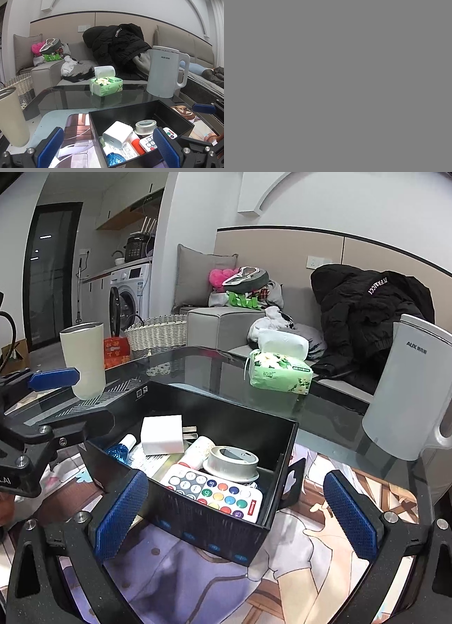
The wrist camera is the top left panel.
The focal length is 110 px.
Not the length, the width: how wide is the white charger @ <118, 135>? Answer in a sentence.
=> It's about 4.3cm across.
